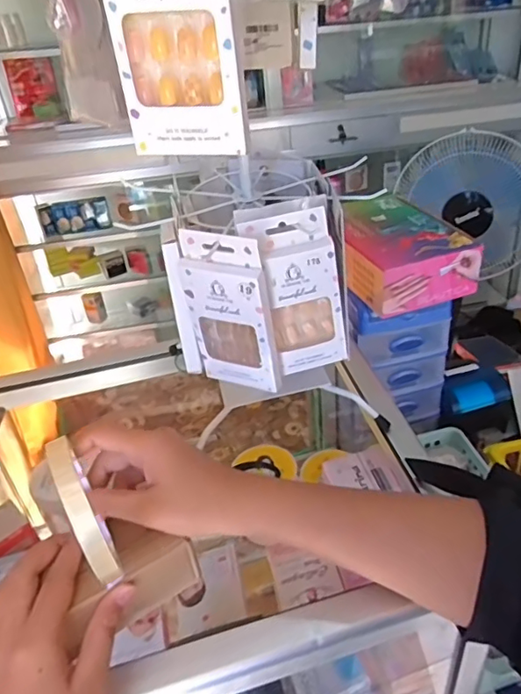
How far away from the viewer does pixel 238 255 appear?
0.40 metres

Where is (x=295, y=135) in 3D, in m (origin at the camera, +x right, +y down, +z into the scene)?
(0.114, -0.687, 1.721)

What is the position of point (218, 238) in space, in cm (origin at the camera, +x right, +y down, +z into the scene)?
(-3.0, -8.0, 39.3)

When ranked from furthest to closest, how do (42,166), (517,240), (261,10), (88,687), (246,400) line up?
(517,240)
(42,166)
(246,400)
(261,10)
(88,687)

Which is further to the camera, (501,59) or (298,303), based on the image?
(501,59)

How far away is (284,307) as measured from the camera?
0.43m

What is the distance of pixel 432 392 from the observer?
0.76m

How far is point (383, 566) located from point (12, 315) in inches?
63.48

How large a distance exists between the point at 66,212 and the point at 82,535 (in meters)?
1.70

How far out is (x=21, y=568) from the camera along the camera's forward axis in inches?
14.78

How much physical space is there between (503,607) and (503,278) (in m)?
2.09

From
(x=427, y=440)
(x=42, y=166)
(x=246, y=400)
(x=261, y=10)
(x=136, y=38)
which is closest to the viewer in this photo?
(x=136, y=38)

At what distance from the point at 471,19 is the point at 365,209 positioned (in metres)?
1.96

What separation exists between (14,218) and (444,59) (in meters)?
1.82

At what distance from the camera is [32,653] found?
0.33 m

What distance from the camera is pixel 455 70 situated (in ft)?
7.04

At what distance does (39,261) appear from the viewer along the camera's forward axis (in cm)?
210.5

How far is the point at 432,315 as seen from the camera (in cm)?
68.6

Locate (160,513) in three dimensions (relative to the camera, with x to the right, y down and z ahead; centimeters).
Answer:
(-6.7, 11.3, 37.9)

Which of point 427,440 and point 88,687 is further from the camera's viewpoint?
point 427,440

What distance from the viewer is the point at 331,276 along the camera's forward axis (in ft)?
1.37

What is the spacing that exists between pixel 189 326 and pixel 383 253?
0.29m

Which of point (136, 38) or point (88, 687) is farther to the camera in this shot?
point (88, 687)
